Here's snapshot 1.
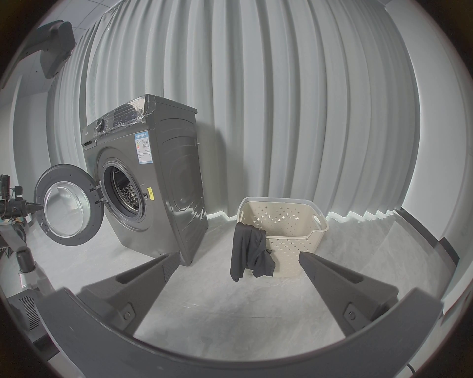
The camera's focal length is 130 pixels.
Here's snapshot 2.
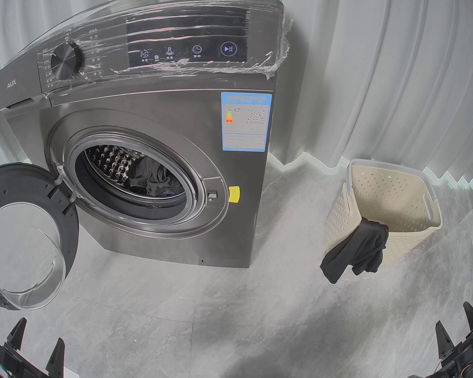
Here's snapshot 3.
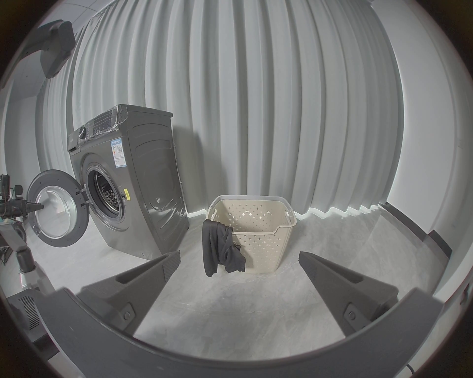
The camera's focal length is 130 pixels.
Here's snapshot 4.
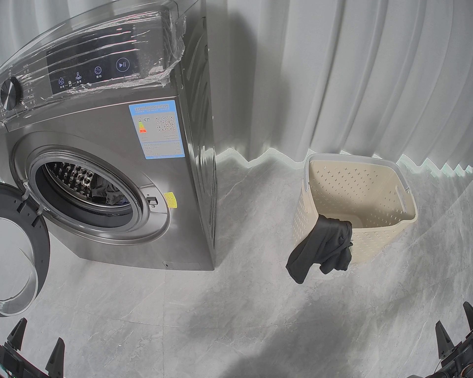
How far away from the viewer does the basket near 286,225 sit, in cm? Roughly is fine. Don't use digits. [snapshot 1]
Seventy-one centimetres.
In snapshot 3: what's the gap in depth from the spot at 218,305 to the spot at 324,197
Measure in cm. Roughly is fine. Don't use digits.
Fifty-five centimetres.
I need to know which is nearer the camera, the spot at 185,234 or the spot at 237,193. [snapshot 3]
The spot at 185,234.
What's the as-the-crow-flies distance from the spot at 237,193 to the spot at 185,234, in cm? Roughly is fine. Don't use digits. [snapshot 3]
Fifty-one centimetres.
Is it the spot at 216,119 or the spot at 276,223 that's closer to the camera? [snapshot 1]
The spot at 276,223.
